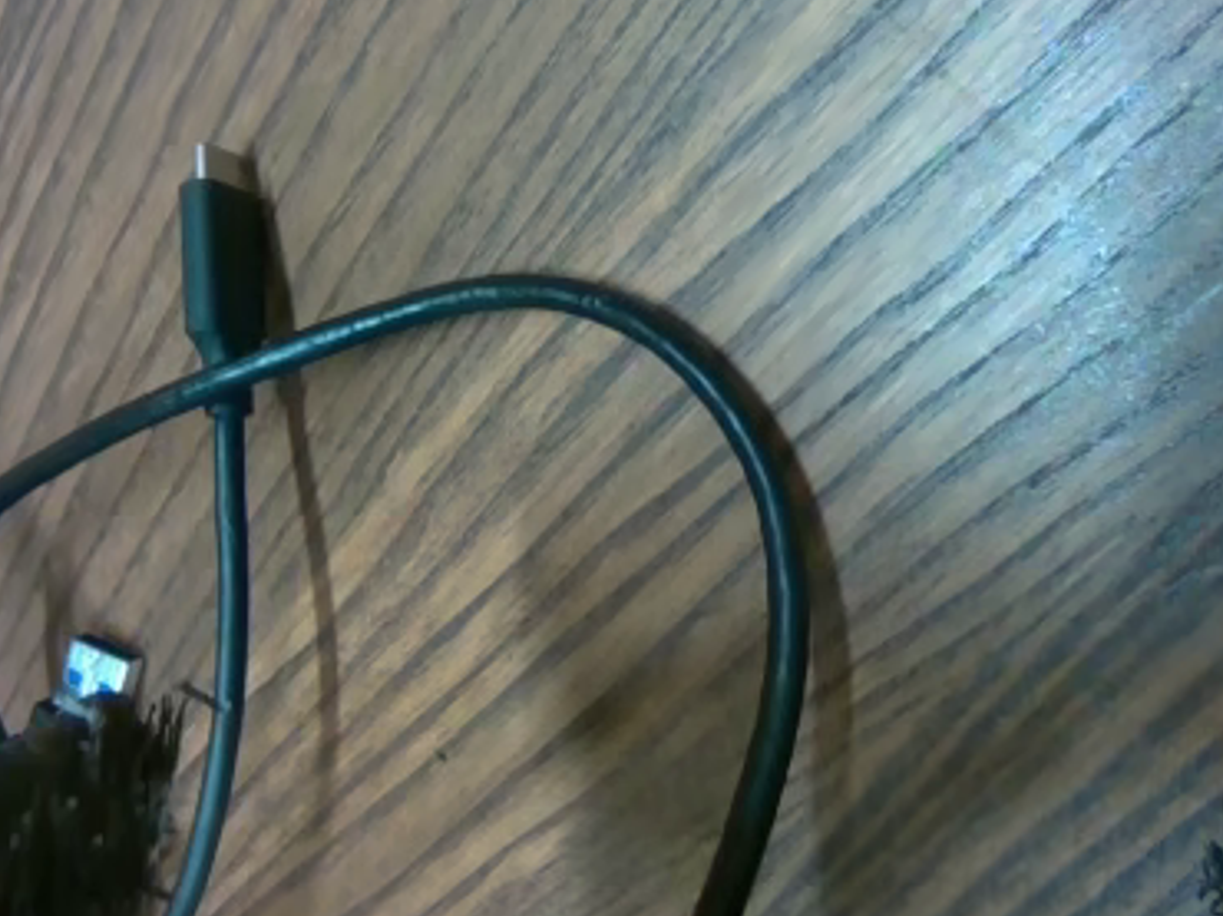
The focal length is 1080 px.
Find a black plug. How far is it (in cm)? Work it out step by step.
Pixel: (213, 243)
Edge pixels: (220, 146), (230, 360)
Size in the image = sqrt((230 - 220)^2 + (360 - 146)^2) = 214 px
True size ≈ 3.4 cm
Depth = focal length * true size / size in the image = 1080 * 3.4 / 214 = 17.2 cm
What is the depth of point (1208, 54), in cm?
10.7
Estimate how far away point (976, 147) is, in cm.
11.8
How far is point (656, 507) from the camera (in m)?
0.14
